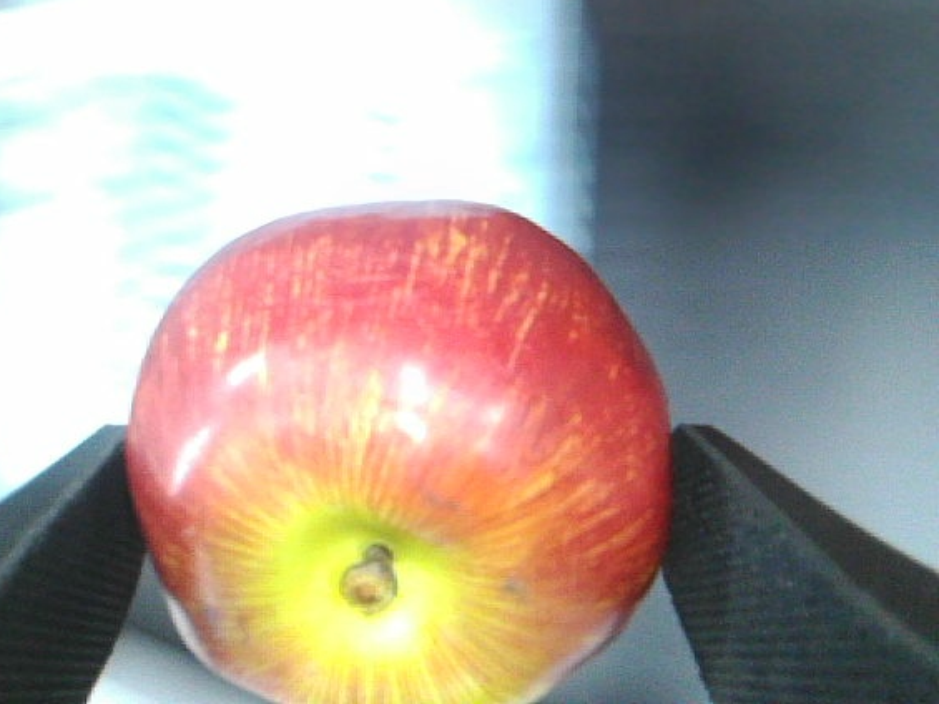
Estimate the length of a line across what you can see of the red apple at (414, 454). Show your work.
Real span ≈ 7.1 cm
Edge pixels: (127, 454), (668, 454)
Span in pixels = 668 - 127 = 541 px
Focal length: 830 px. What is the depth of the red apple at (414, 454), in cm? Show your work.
Depth = focal length × real span / span in pixels = 830 × 7.1 / 541 = 10.9 cm
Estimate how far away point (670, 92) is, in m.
0.38
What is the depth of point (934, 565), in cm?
30.2
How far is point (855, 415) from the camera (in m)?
0.33
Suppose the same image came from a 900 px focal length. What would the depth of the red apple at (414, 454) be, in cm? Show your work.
Depth = focal length × real span / span in pixels = 900 × 7.1 / 541 = 11.8 cm
